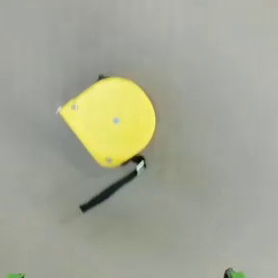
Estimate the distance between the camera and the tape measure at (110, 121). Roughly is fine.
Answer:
10in
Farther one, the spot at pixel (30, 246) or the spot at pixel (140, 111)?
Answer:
The spot at pixel (30, 246)
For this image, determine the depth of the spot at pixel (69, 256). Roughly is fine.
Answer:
11in
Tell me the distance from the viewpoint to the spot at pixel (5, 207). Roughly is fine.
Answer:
11in
